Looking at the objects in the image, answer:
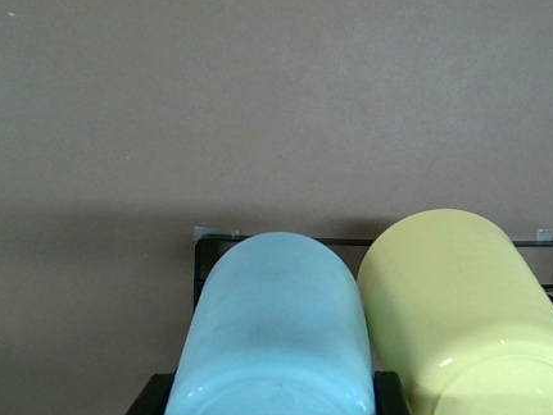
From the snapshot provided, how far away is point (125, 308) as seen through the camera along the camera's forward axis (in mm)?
306

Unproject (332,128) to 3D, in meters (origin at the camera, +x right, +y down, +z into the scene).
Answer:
(0.034, -0.047, 0.295)

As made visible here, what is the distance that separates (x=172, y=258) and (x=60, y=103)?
0.360 ft

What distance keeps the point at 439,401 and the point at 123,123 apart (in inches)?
8.97

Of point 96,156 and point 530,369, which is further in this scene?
point 96,156

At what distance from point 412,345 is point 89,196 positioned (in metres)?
0.214

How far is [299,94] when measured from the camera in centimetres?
29.2

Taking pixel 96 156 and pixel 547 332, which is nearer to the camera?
pixel 547 332

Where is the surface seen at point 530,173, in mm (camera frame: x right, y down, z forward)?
(157, -21, 298)

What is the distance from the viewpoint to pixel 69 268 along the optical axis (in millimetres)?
303

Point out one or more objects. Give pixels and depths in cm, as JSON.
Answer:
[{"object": "light blue tapered cup", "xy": [271, 386], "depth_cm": 12.9}]

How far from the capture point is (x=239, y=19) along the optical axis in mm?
287

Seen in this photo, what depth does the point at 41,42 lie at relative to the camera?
0.945 feet

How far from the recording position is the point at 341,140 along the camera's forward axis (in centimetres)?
29.5

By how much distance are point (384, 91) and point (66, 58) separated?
184mm

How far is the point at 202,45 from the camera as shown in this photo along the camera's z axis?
288 millimetres

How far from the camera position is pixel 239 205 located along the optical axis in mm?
299

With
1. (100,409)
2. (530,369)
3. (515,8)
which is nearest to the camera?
(530,369)
